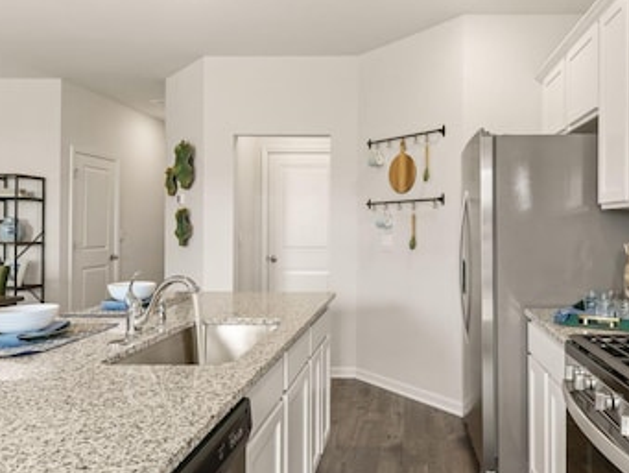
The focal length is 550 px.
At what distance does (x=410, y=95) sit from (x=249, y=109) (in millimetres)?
1446

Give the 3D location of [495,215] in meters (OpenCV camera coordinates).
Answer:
(0.82, -0.10, 2.37)

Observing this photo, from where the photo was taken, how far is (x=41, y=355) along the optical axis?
171cm

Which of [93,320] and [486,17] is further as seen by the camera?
[486,17]

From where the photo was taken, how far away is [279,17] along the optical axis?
3.86 m

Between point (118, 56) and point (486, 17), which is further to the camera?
point (118, 56)

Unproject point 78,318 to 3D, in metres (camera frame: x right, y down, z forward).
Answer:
(-0.92, 0.33, 2.41)

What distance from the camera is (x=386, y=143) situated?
13.9ft

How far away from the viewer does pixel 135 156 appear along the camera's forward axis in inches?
281

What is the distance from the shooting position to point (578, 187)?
2.31m

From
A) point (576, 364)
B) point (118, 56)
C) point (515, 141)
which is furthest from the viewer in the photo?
point (118, 56)

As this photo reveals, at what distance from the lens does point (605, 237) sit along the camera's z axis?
2.29 metres

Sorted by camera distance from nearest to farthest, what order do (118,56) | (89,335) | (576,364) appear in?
(576,364) → (89,335) → (118,56)

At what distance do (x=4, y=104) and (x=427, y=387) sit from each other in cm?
479

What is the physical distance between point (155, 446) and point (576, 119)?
2.42m

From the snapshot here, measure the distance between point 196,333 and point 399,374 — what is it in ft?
7.33

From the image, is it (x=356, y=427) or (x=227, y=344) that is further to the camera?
(x=356, y=427)

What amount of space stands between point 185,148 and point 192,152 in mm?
68

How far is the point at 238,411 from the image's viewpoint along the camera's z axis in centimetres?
128

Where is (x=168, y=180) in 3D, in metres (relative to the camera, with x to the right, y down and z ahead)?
(-1.23, -0.49, 5.13)

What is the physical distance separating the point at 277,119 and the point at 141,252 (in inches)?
131

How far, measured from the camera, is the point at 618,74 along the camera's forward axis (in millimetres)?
1978

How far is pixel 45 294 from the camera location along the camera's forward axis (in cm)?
584
